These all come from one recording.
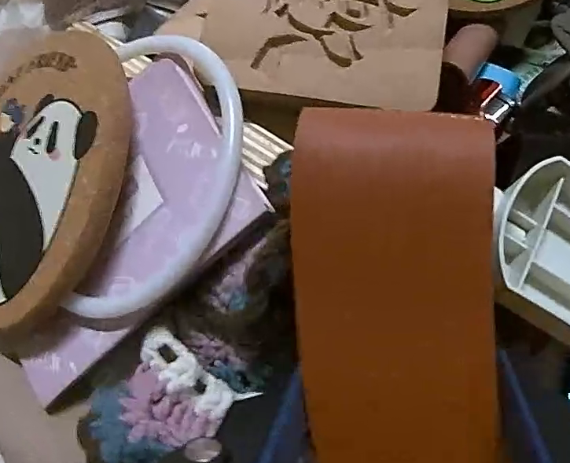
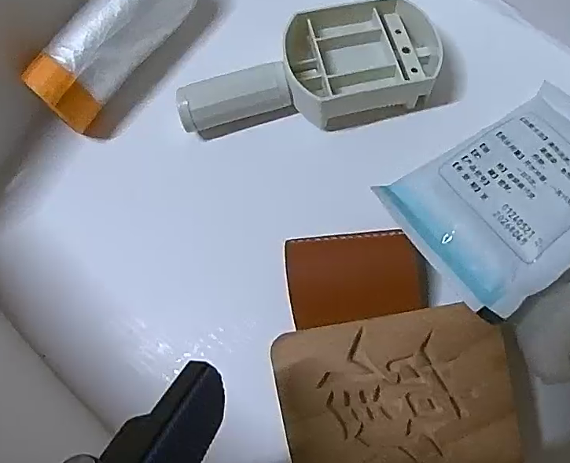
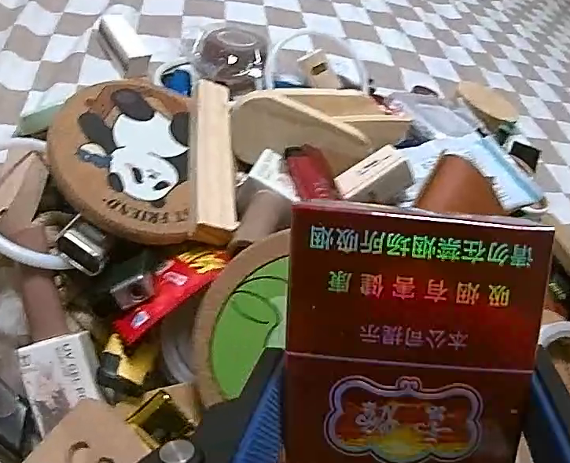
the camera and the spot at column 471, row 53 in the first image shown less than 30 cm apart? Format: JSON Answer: {"answer": true}
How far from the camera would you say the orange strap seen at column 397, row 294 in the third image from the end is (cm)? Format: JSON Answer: {"answer_cm": 8.9}
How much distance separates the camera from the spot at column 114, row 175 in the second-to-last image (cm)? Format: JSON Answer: {"answer_cm": 20.1}
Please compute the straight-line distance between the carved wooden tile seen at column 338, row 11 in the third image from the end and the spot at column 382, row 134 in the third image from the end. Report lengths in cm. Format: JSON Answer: {"answer_cm": 5.4}
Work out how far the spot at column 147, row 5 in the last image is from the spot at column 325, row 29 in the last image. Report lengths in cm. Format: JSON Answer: {"answer_cm": 16.7}
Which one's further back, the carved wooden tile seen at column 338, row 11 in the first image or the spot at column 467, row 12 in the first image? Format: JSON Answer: {"answer": "spot at column 467, row 12 in the first image"}
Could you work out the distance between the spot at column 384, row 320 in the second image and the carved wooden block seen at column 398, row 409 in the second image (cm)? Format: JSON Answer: {"answer_cm": 2.8}
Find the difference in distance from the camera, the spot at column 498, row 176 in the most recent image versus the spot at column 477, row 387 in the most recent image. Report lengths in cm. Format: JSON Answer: {"answer_cm": 18.1}
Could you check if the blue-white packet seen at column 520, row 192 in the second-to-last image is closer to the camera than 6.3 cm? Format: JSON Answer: {"answer": false}
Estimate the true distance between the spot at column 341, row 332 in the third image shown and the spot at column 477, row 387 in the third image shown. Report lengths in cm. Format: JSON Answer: {"answer_cm": 3.2}
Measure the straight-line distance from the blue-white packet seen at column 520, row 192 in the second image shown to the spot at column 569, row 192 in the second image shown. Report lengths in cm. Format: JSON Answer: {"answer_cm": 1.9}
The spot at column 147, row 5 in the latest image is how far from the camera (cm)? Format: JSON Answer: {"answer_cm": 38.4}
